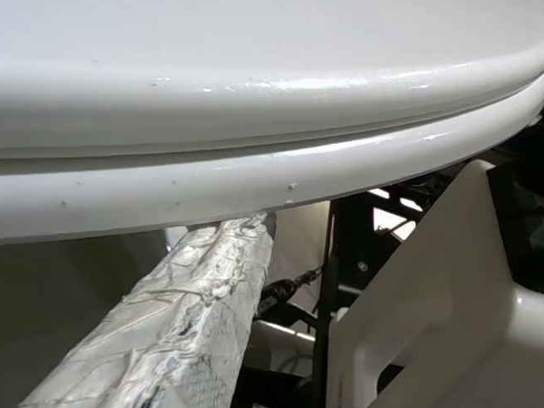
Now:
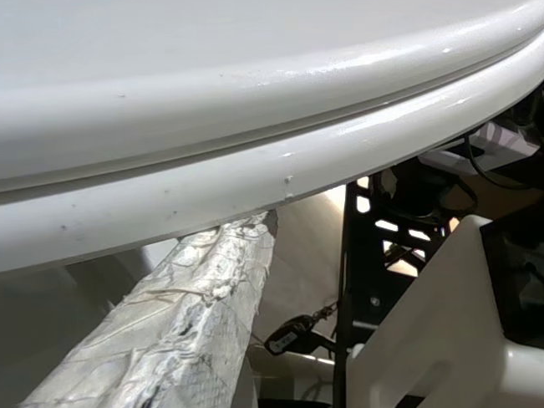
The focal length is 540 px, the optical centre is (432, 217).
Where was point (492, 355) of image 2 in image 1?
[498, 302]
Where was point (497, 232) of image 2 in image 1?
[506, 174]
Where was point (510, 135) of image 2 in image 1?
hidden
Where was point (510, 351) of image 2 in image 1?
[519, 296]
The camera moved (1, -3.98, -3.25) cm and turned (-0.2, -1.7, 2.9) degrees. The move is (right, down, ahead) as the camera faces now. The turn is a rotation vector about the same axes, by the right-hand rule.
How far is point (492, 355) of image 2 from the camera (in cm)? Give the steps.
In image 1: (498, 302)
Lens distortion: small
Without the rotation = (498, 302) rotated by (0.2, 1.7, -2.9) degrees = (518, 297)
Shift in y = 297 − 355 = -58 px
Pixels from centre = 297 − 217 = 80 px
Depth = (focal length × move down − pixels from centre × move ahead) / shift = (540 × (-3.98) − 80 × (-3.25)) / (-58) = (-2149.2 − (-260)) / (-58) = -1889.2 / (-58) = 32.6 cm
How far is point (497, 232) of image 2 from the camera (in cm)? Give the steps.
In image 1: (506, 174)
Lens distortion: small
Without the rotation = (506, 174) rotated by (0.2, 1.7, -2.9) degrees = (520, 168)
Shift in y = 168 − 232 = -64 px
Pixels from centre = 168 − 217 = -49 px
Depth = (focal length × move down − pixels from centre × move ahead) / shift = (540 × (-3.98) − (-49) × (-3.25)) / (-64) = (-2149.2 − 159.25) / (-64) = -2308.45 / (-64) = 36.1 cm
